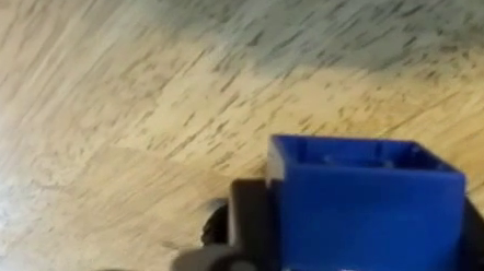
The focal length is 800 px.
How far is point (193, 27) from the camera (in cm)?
19.5
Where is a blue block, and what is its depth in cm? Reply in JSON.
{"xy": [369, 193], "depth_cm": 13.6}
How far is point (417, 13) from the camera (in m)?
0.184
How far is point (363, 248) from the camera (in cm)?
13.7
